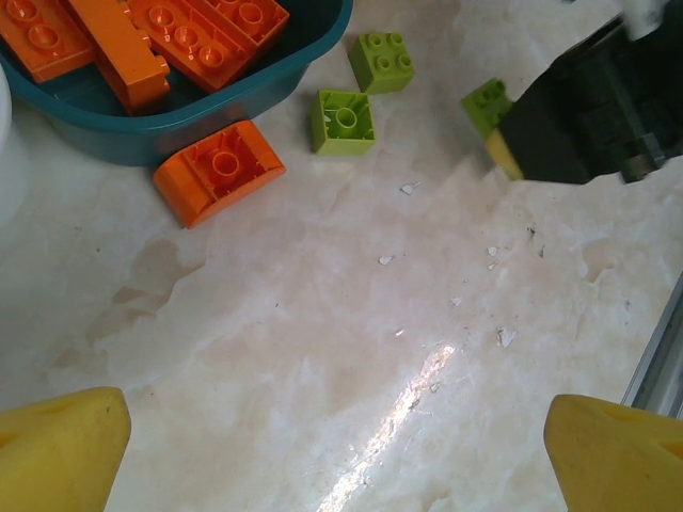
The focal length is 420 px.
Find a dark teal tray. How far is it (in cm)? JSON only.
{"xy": [91, 132], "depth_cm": 16.2}
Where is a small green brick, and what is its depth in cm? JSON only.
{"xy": [380, 59], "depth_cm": 25.9}
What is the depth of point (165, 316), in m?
0.21
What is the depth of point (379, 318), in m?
0.24
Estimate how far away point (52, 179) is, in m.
0.20
